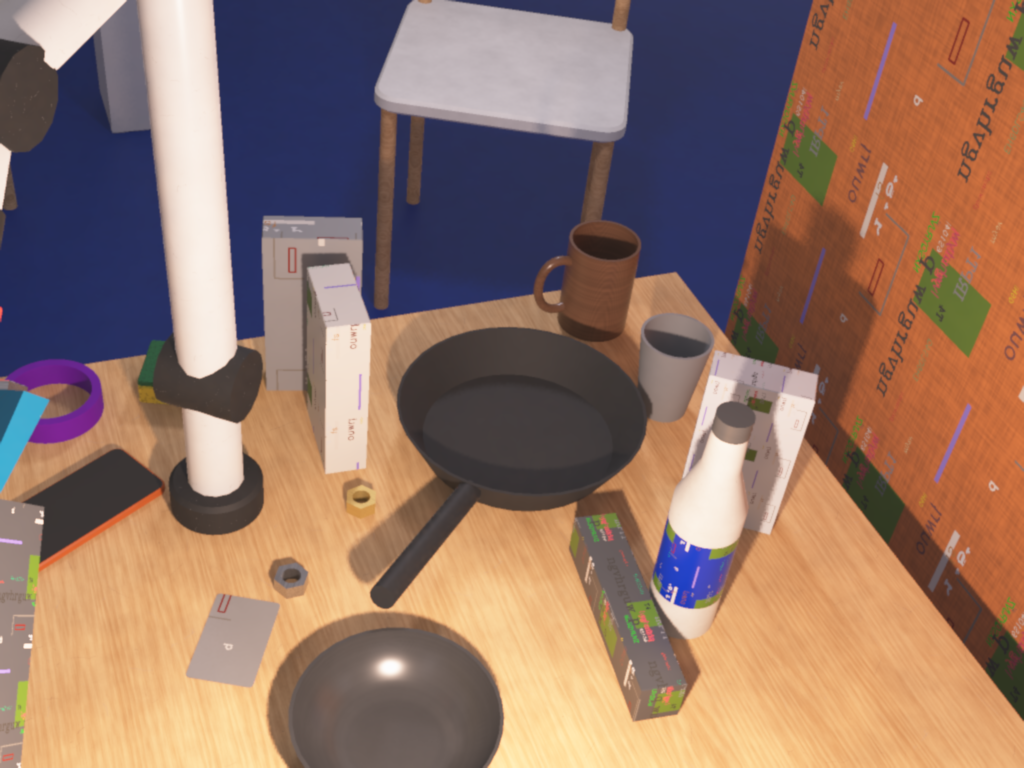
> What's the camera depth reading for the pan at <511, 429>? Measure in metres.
1.26m.
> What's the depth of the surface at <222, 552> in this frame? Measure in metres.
1.11m.
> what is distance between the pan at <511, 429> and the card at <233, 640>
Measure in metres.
0.35m.
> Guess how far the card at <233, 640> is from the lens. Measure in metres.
1.04m.
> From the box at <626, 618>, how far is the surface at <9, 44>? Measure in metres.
0.63m.
